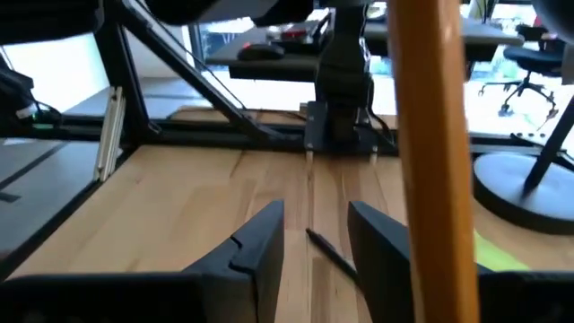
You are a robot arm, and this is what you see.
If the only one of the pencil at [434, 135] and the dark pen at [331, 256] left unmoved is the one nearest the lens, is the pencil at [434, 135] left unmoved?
yes
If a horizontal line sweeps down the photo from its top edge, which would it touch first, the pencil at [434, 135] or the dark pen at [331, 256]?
the pencil
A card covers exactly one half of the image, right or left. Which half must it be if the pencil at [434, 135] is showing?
left
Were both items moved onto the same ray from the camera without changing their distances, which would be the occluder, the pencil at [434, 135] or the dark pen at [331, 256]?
the pencil
